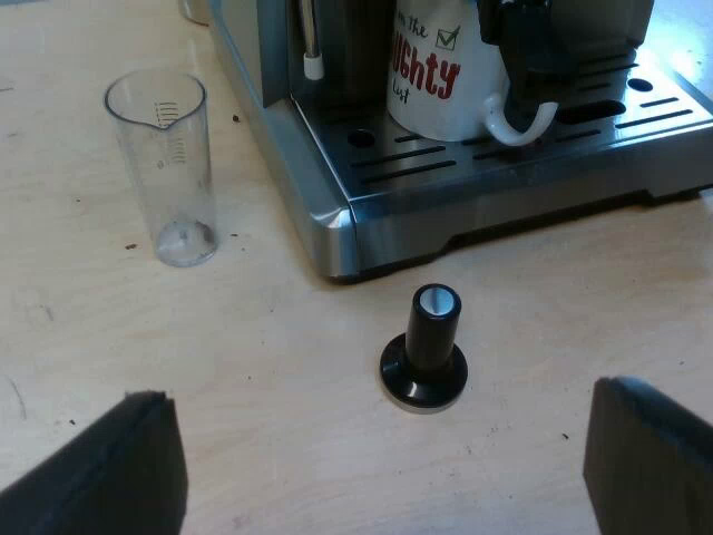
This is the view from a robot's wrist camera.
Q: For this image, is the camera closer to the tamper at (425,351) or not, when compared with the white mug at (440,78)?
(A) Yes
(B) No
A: A
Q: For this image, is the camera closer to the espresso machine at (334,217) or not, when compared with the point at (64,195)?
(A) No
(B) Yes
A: B
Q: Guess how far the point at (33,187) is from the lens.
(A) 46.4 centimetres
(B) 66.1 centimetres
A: A
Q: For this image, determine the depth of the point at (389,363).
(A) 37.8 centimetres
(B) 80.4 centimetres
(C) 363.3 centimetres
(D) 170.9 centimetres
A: A
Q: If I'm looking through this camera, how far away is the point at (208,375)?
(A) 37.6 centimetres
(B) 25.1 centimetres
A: A
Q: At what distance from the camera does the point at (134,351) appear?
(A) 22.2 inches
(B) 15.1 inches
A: B
